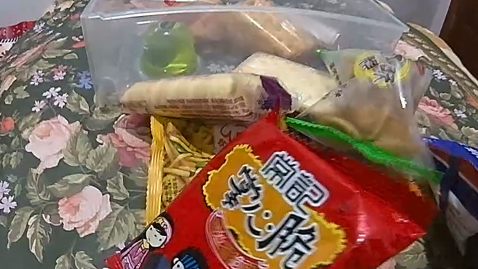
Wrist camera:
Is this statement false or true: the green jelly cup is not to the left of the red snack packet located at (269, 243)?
false
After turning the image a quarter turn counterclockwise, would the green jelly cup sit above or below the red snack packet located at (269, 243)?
below
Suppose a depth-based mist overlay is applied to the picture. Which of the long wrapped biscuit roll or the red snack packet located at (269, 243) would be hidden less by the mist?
the red snack packet
